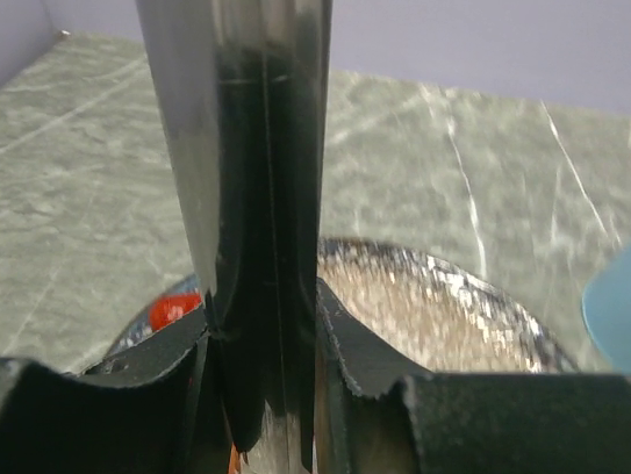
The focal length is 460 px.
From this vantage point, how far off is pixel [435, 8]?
438mm
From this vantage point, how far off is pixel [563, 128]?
443mm
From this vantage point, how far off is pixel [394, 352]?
87mm
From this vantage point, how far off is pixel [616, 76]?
445mm
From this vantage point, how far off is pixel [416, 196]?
369mm
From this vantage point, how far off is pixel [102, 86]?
449mm
